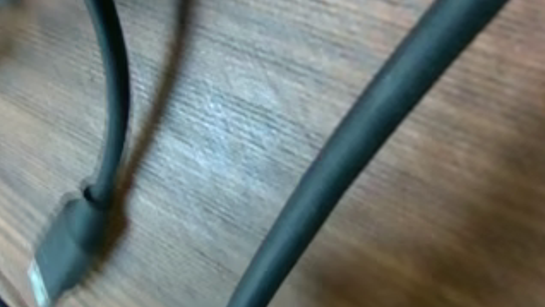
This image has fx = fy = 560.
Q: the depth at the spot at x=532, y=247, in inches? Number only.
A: 2.8
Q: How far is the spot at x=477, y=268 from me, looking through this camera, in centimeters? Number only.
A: 7.5
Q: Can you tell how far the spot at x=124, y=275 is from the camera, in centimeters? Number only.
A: 12.5
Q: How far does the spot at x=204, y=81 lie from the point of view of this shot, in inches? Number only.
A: 3.5
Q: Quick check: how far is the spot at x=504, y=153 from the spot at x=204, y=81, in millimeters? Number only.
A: 44
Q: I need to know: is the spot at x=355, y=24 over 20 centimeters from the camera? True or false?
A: false
